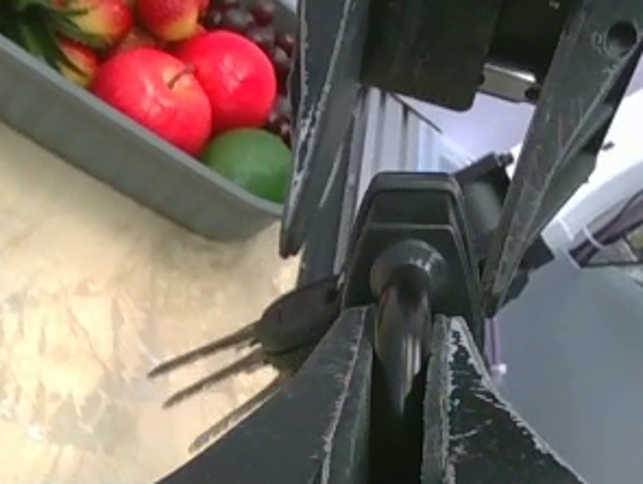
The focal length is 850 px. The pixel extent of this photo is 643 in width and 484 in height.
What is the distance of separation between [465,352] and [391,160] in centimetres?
68.0

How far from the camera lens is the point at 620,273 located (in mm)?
983

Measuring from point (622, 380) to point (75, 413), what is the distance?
1.872 ft

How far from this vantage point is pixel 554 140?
21.4cm

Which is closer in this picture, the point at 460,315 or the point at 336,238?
the point at 460,315

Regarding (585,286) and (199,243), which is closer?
(199,243)

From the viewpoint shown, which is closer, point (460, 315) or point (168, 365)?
point (460, 315)

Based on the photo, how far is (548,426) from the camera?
695 mm

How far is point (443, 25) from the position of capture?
251 mm

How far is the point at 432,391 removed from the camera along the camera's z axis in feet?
0.34

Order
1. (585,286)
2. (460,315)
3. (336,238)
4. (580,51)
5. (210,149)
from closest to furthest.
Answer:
(460,315) → (580,51) → (210,149) → (336,238) → (585,286)

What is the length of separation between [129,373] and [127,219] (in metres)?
0.11

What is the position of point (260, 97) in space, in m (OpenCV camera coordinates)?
(-0.041, -0.100, 0.592)

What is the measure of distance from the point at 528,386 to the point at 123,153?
0.39m

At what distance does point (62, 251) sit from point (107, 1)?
6.21 inches

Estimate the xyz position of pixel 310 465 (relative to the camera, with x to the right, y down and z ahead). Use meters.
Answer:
(-0.001, 0.021, 0.083)

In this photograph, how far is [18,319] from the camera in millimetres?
459

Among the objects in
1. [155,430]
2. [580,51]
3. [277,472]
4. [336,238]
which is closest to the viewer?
[277,472]

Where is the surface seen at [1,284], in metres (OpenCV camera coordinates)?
(-0.161, 0.021, 0.464)

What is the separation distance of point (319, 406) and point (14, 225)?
42.5cm

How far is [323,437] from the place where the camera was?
91mm

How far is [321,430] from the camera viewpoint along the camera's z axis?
9.3cm

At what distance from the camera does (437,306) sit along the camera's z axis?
144mm
